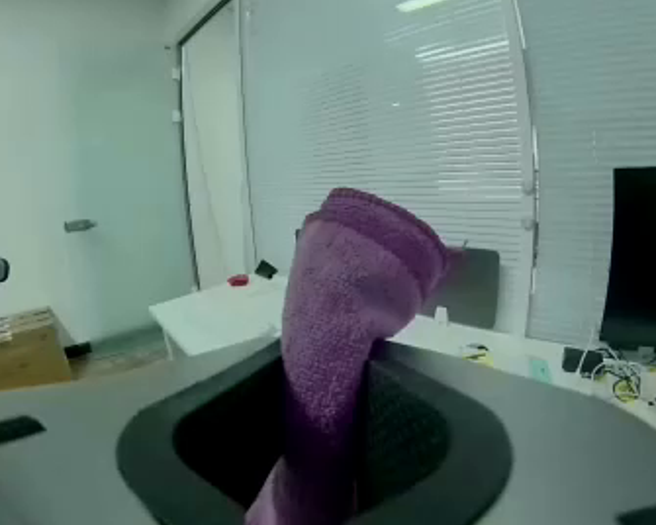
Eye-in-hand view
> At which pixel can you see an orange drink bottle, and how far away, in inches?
no orange drink bottle in view
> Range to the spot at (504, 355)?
27.6 inches
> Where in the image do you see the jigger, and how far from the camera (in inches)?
can't see any jigger
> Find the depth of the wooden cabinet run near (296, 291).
no wooden cabinet run in view
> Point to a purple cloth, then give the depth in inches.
(351, 273), 3.8 inches
